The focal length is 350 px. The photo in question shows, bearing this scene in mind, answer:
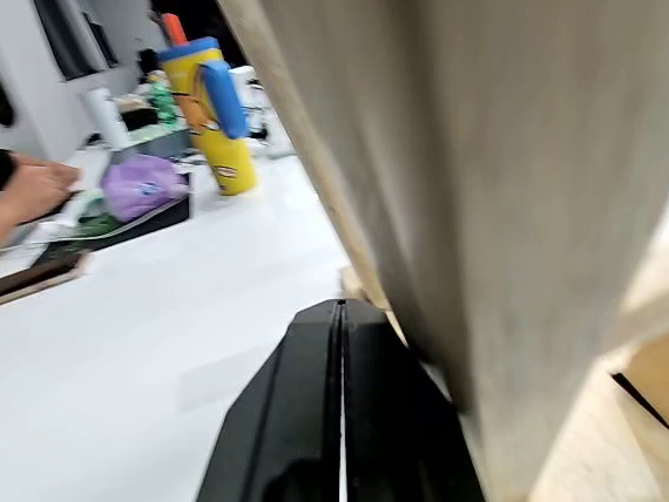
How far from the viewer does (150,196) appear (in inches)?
24.55

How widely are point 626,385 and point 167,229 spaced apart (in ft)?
1.837

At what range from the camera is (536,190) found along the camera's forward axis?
0.048m

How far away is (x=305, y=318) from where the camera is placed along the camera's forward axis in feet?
0.273

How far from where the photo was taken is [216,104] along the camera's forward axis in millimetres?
520

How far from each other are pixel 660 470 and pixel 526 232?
18.1cm

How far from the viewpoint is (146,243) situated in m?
0.522

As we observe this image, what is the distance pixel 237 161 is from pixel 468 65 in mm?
590

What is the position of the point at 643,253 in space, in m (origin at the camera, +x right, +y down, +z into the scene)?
(0.053, 0.001, 0.061)

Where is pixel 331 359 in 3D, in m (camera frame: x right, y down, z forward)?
(-0.001, 0.022, 0.069)

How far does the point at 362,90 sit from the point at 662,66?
0.036 meters

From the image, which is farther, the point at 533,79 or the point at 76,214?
the point at 76,214

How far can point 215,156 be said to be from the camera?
0.575 m

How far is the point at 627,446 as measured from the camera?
0.156 meters

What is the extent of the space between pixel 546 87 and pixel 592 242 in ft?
0.089

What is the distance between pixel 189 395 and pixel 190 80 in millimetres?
434

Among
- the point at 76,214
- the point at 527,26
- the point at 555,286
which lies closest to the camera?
the point at 527,26

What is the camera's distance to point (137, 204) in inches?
23.99

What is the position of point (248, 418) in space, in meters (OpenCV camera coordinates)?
(-0.015, 0.029, 0.060)

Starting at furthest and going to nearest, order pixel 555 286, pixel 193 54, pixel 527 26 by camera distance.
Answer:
1. pixel 193 54
2. pixel 555 286
3. pixel 527 26

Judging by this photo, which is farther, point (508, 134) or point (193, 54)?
point (193, 54)

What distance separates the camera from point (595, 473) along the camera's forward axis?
0.150 metres

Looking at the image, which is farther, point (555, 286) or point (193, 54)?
point (193, 54)
